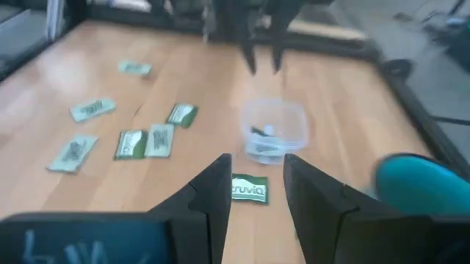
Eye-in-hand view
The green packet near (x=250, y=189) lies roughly 198mm from the fingertips.
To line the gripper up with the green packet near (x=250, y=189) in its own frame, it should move 10mm right and 118mm down.
